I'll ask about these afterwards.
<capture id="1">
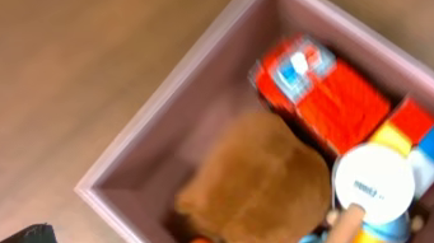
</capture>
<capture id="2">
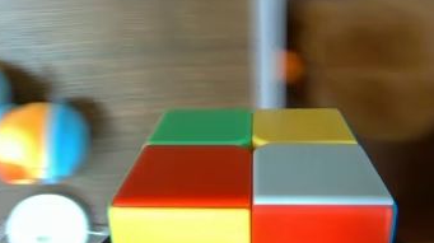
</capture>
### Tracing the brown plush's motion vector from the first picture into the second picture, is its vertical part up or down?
up

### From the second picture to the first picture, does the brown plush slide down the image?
yes

